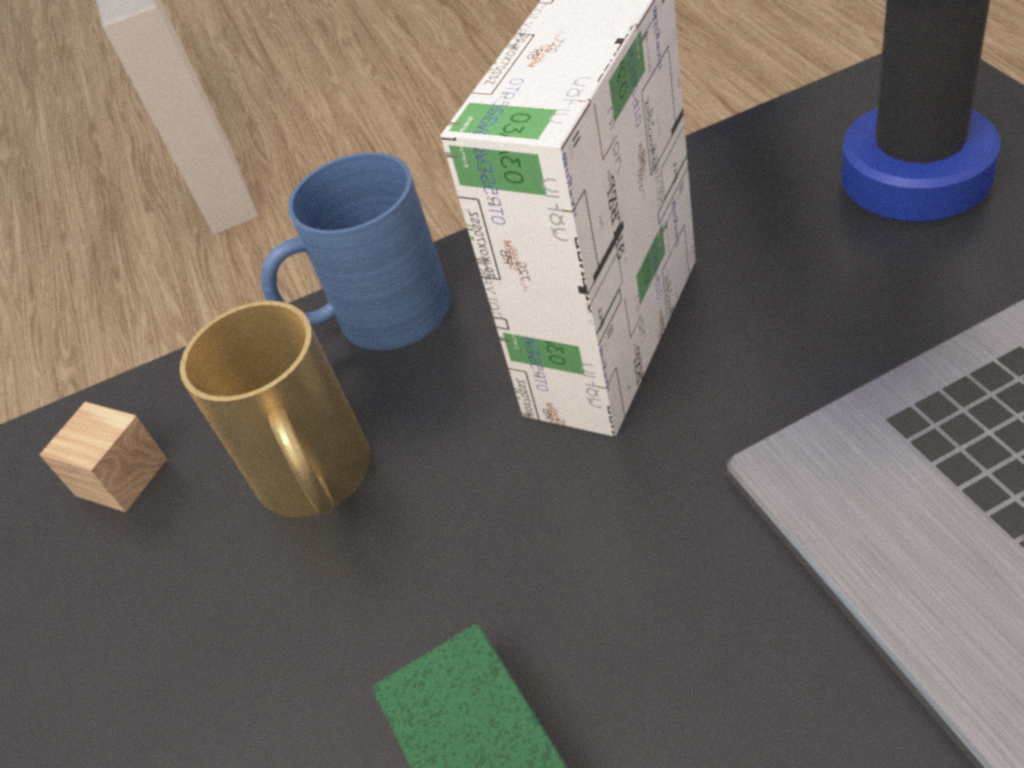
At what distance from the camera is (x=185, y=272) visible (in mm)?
2087

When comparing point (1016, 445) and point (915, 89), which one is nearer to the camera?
point (1016, 445)

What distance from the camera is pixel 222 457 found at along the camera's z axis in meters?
0.65

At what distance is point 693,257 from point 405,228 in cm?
19.5

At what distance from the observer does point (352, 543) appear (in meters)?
0.58

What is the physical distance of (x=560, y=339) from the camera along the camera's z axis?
548 mm

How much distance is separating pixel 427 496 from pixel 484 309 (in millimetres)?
157

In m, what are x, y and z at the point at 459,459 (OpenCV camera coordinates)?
(-0.032, 0.046, 0.608)

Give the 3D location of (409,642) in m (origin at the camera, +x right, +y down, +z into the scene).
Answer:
(-0.054, 0.137, 0.532)

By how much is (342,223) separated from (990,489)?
43.6cm

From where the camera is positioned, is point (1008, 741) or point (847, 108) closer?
point (1008, 741)

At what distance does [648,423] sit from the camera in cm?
59.8

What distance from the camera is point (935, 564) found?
490mm

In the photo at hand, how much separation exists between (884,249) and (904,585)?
0.26 metres

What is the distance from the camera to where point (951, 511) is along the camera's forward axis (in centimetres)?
50.7

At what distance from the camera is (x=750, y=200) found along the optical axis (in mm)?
714

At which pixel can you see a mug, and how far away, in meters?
[370,259], 0.627 meters

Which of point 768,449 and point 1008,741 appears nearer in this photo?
point 1008,741

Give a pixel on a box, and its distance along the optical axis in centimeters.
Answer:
(579, 201), 47.7 centimeters
